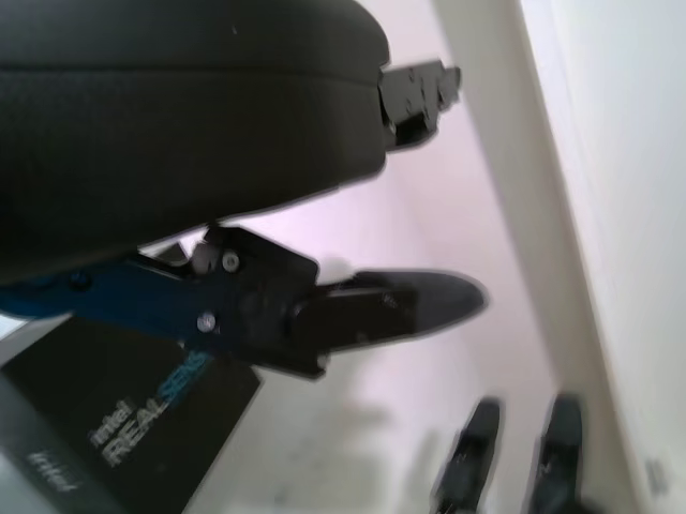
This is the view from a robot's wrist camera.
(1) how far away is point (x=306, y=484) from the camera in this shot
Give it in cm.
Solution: 32.2 cm.
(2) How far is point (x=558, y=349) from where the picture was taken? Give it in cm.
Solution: 53.8 cm.
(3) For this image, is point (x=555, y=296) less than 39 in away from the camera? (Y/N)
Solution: Y.
